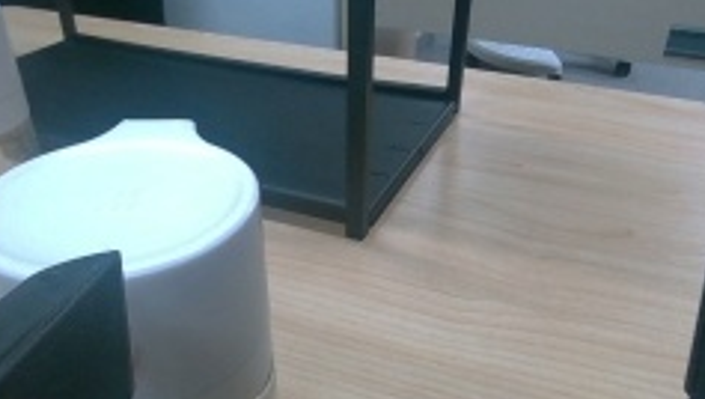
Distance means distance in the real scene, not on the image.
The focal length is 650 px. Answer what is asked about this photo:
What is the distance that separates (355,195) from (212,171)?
0.245 metres

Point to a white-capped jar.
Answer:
(141, 326)

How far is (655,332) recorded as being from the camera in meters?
0.337

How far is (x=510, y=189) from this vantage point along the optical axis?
18.69 inches

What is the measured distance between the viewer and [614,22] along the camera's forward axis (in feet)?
5.327

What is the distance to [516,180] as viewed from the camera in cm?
48.7

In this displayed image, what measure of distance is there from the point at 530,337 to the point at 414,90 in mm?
319

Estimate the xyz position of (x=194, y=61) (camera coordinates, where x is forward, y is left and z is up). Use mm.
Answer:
(704, 169, 148)

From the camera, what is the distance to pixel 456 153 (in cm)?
52.9

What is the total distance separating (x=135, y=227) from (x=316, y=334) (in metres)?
0.203

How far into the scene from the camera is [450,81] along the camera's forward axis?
1.937 feet

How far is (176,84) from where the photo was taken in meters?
0.643

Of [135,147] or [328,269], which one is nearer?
[135,147]

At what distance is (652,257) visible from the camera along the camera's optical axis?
0.398 m

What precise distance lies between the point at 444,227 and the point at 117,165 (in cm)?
28.8

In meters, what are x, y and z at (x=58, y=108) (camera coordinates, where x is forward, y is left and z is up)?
(0.591, 0.267, 0.082)

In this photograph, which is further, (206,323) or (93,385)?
(206,323)

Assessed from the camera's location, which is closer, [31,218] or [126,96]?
[31,218]
